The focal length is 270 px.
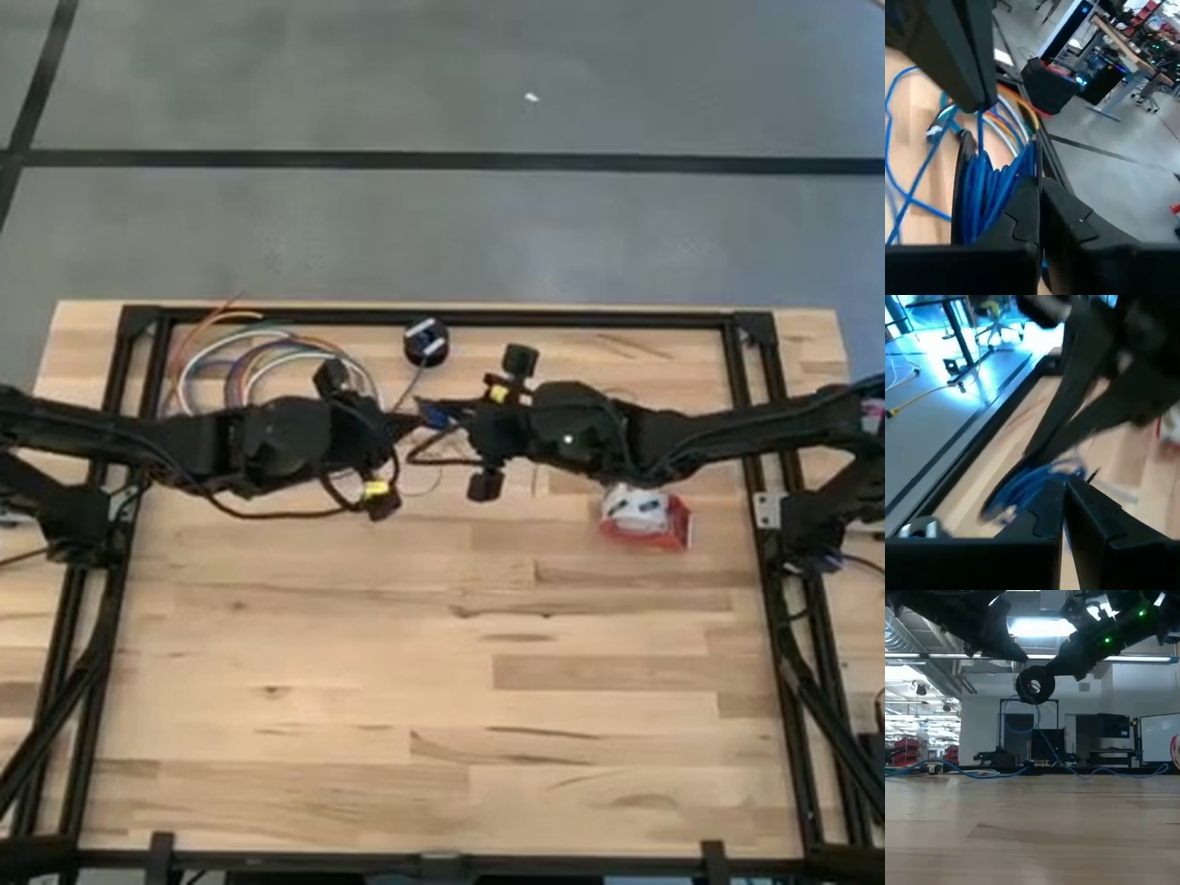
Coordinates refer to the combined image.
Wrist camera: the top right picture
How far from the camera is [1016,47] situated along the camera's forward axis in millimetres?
3019

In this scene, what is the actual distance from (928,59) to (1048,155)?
39.3 centimetres

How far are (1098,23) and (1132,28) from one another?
45.7cm

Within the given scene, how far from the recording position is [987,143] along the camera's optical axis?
0.425 metres

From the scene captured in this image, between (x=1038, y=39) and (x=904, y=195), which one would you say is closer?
(x=904, y=195)

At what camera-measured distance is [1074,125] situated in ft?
8.585

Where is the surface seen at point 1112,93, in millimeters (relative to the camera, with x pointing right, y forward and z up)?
(1000, 3416, 679)

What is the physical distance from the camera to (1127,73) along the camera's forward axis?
3043 mm

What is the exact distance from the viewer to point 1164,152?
3604 mm

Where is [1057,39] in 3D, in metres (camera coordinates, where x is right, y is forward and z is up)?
(0.207, 2.246, 0.913)

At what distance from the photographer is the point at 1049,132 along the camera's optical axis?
2.236 meters

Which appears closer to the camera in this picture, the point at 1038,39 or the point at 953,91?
the point at 953,91

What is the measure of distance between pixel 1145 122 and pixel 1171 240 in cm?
222.9

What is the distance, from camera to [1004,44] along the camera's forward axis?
9.368ft

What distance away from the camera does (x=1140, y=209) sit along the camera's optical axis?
228.1 centimetres

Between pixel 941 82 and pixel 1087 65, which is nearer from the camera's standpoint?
pixel 941 82

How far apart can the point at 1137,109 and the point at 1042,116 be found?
8.376 feet

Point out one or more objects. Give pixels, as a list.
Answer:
- blue strands (979, 114)
- thin blue cord (983, 176)
